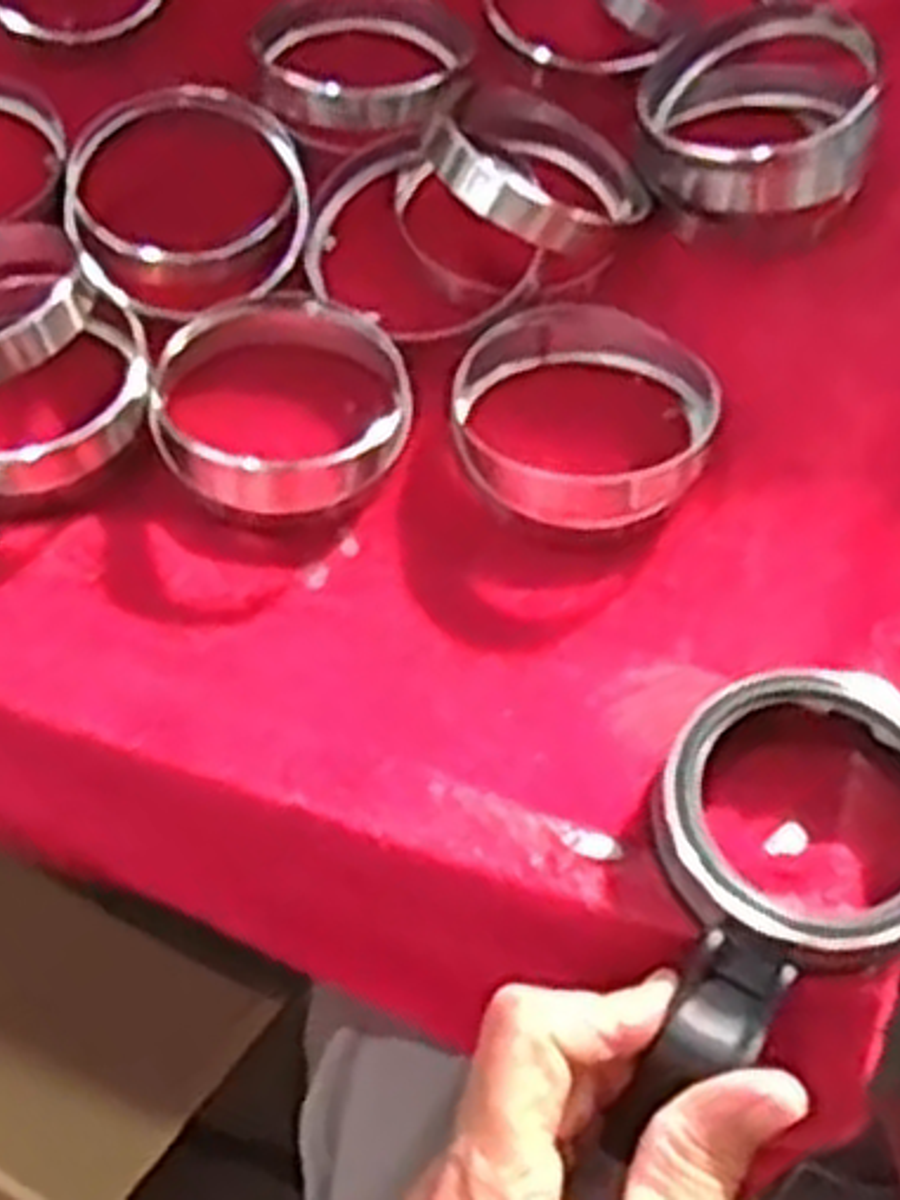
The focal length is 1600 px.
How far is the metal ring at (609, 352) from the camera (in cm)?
45.0
